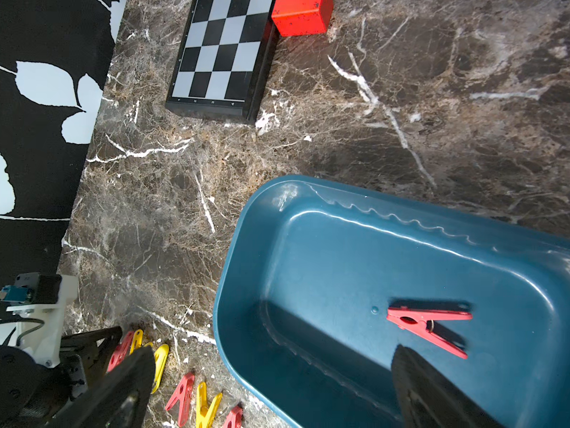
Fingertips to the red block: how far?
A: 624 mm
B: 299 mm
C: 1302 mm
D: 2715 mm
B
Gripper frame: the yellow clothespin at pixel 205,412's up/down offset from the tool axis?
A: 222 mm up
B: 222 mm down
B
how far in front of the tool tip is the yellow clothespin at pixel 205,412, along the approach
A: 93 mm
B: 156 mm
A
How far am I from the black-and-grey checkered board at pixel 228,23, measured at the fingertips?
A: 346 mm
B: 183 mm
A
